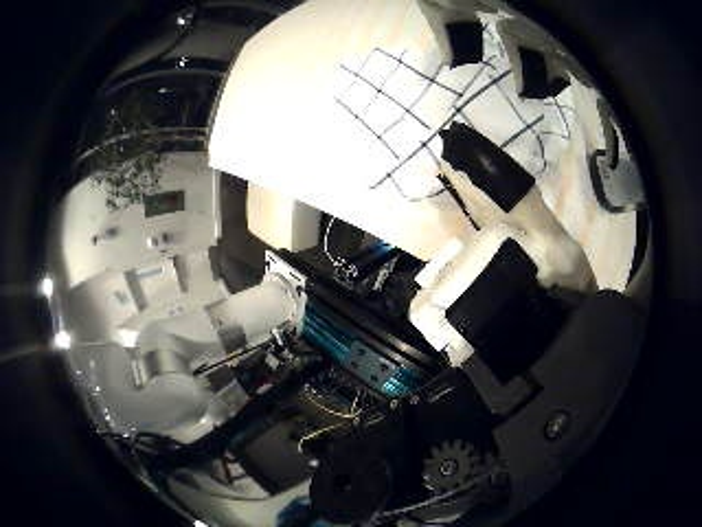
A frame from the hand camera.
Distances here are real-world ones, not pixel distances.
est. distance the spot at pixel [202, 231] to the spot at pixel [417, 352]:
139 inches
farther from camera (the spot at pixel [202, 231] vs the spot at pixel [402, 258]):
The spot at pixel [202, 231]
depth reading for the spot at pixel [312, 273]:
13 inches
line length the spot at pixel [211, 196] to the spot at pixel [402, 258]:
126 inches
